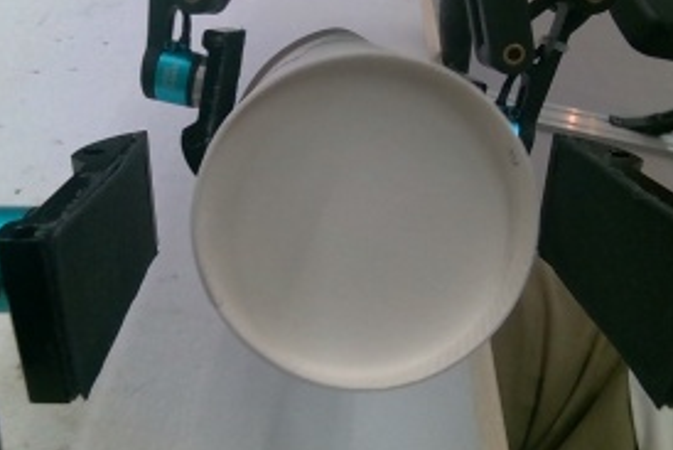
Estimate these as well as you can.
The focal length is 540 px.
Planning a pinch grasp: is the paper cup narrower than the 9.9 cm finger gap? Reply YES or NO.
YES.
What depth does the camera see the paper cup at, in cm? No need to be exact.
8
